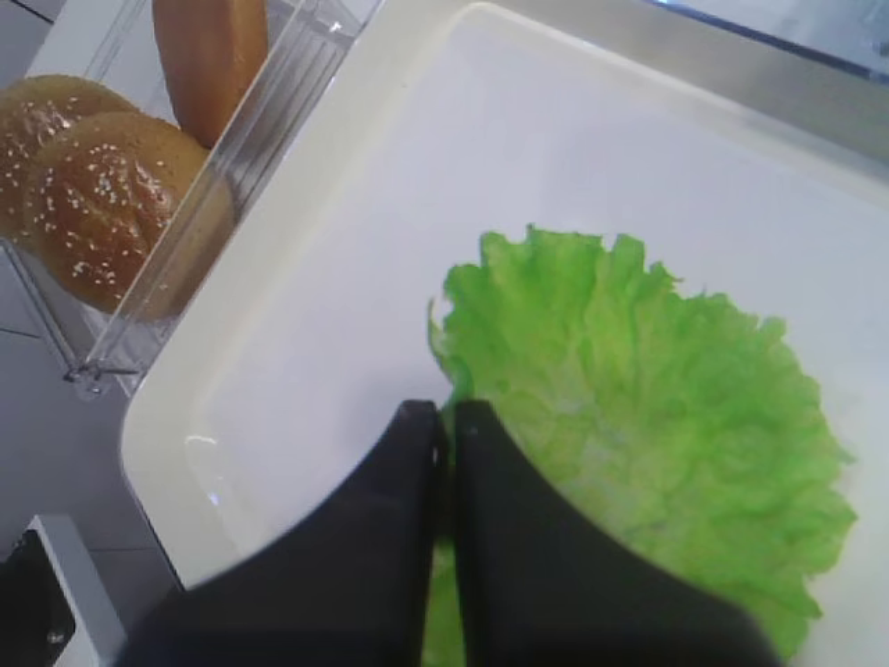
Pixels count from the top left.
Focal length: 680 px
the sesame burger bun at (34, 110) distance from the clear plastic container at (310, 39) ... 0.150 metres
